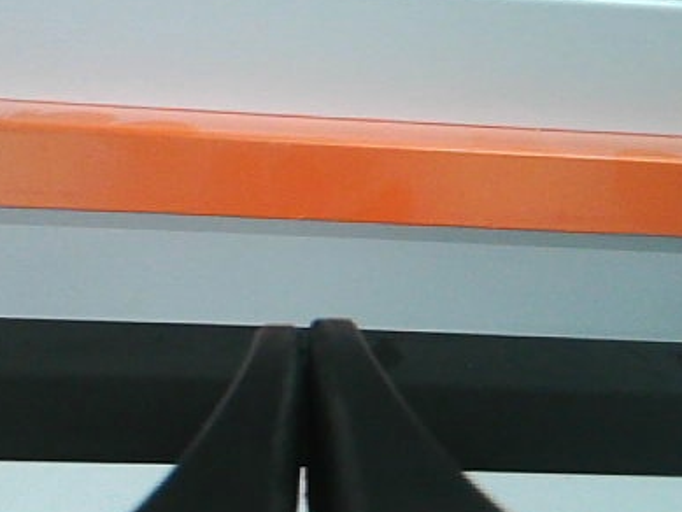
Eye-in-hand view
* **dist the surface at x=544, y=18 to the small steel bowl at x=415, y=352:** no small steel bowl in this image
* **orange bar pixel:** x=325, y=169
